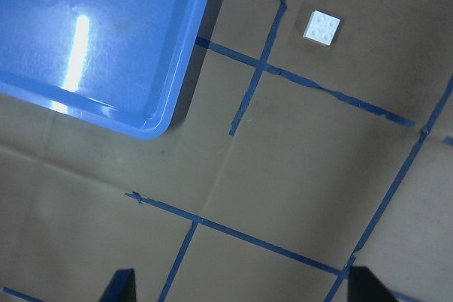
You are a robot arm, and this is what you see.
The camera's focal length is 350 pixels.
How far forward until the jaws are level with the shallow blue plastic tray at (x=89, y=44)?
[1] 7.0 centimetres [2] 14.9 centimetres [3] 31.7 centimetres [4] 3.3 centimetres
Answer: 3
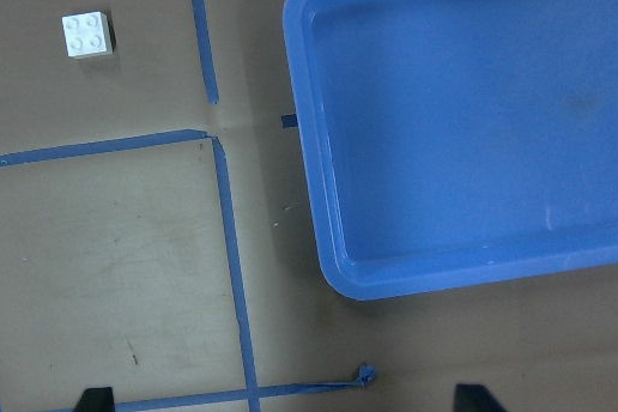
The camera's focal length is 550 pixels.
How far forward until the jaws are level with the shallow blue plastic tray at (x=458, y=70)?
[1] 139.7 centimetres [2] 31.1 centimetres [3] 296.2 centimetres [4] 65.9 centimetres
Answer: 2
